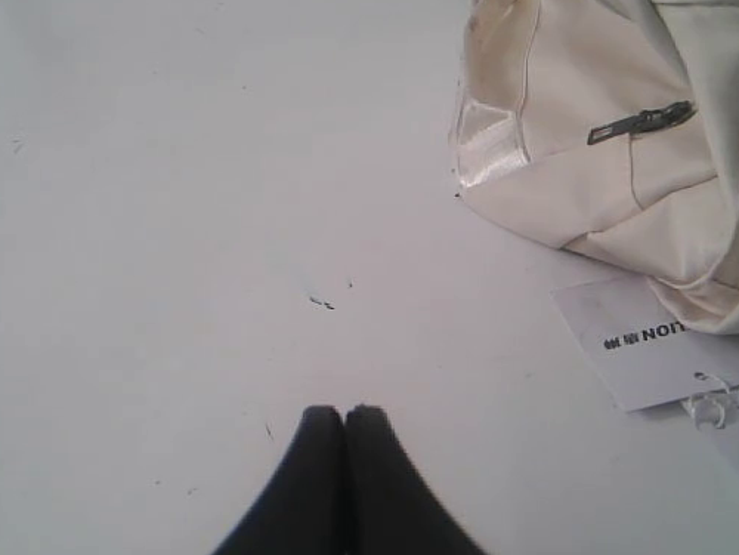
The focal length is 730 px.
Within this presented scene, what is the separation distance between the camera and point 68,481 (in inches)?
10.26

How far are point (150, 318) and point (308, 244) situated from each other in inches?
3.23

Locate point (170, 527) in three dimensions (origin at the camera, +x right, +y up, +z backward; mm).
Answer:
(-67, -84, -244)

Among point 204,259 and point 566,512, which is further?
point 204,259

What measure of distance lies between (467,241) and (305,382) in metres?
0.11

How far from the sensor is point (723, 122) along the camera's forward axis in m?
0.22

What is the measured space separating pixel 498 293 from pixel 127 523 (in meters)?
0.17

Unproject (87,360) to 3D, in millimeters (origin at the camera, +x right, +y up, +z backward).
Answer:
(-120, -35, -305)

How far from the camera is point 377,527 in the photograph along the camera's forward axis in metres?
0.08

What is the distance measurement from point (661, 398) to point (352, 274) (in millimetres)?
137

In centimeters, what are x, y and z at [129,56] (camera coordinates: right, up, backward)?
(-17.8, 16.3, -53.0)

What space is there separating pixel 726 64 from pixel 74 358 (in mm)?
263

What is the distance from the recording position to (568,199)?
0.32 meters

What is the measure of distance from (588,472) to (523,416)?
0.03m

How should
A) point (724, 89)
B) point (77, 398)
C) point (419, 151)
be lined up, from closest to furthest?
point (724, 89) → point (77, 398) → point (419, 151)

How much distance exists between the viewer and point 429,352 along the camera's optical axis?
0.29 m

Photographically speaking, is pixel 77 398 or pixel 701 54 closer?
pixel 701 54

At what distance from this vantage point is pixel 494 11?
426 mm

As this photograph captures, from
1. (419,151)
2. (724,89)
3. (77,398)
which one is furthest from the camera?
(419,151)

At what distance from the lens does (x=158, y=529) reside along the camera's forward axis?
0.24 meters

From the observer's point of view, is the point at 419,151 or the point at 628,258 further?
the point at 419,151

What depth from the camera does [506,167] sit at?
13.79 inches

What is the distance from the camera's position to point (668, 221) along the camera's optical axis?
0.895 ft
